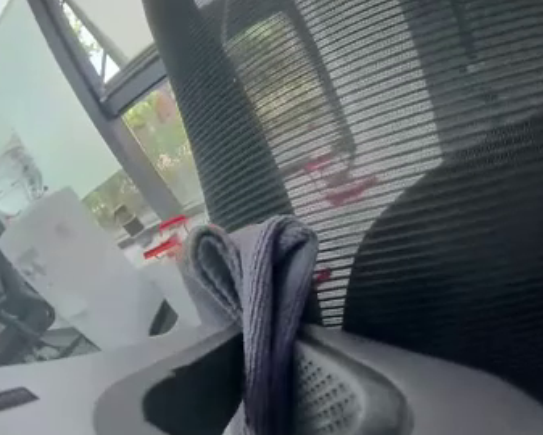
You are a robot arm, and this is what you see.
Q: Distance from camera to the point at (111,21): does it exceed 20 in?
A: Yep
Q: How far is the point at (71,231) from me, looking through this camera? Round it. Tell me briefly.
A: About 31 in from the camera.
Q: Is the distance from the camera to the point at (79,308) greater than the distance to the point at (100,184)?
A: Nope
